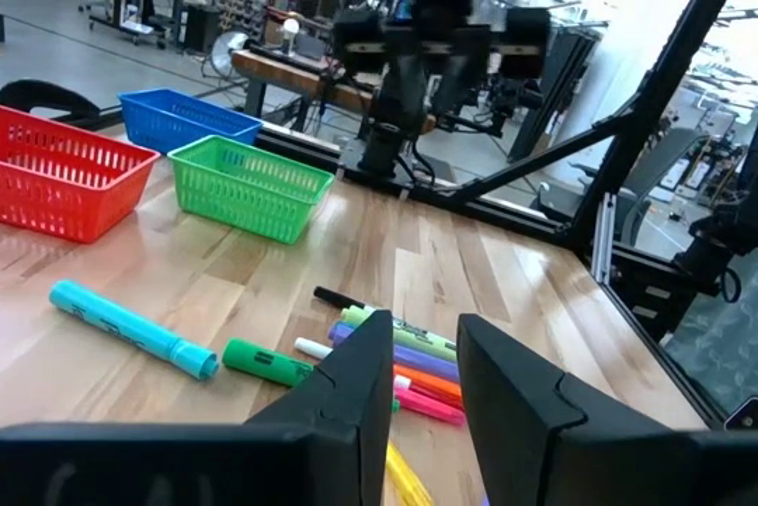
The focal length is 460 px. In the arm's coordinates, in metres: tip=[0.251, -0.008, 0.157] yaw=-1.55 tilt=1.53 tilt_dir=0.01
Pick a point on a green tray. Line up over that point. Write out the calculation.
Green tray: pixel (250, 189)
Going straight down, the gripper lands: below the image
Gap right in the image ≈ -0.130 m
Gap up in the image ≈ 0.353 m
Image right, in the arm's axes = (cos(yaw), sin(yaw)) = (cos(-1.55), sin(-1.55)) = (0.021, -1.000)
Image up, in the arm's axes = (-sin(yaw), cos(yaw)) = (1.000, 0.021)
Move = gap right · image right + gap up · image up = -0.130 · (0.021, -1.000) + 0.353 · (1.000, 0.021) = (0.350, 0.137) m
New position = tip + move = (0.251, -0.008) + (0.350, 0.137) = (0.601, 0.129) m
Length of the move = √(0.350² + 0.137²) = 0.376 m
Lined up to begin with (within 0.02 m)? 0.376 ≥ 0.02, so no
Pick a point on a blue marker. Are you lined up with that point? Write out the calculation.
Blue marker: pixel (75, 300)
Going straight down, the gripper lands: below the image
Gap right in the image ≈ -0.186 m
Gap up in the image ≈ 0.173 m
Image right, in the arm's axes = (cos(yaw), sin(yaw)) = (cos(-1.55), sin(-1.55)) = (0.021, -1.000)
Image up, in the arm's axes = (-sin(yaw), cos(yaw)) = (1.000, 0.021)
Move = gap right · image right + gap up · image up = -0.186 · (0.021, -1.000) + 0.173 · (1.000, 0.021) = (0.169, 0.190) m
New position = tip + move = (0.251, -0.008) + (0.169, 0.190) = (0.420, 0.182) m
Length of the move = √(0.169² + 0.190²) = 0.254 m
Lined up (within 0.02 m)? 0.254 ≥ 0.02, so no
